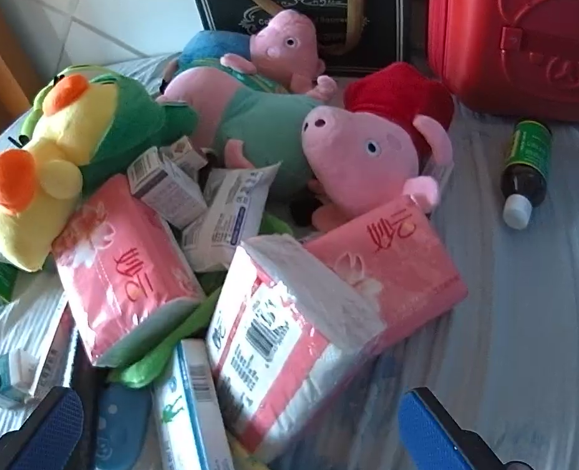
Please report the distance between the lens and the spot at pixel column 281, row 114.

approximately 33.0 centimetres

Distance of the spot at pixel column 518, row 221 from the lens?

approximately 30.8 centimetres

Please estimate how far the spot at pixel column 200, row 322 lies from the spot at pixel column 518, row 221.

approximately 28.6 centimetres

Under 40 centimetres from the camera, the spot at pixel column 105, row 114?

yes

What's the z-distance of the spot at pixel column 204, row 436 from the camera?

approximately 19.7 centimetres

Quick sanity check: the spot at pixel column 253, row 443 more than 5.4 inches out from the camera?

yes

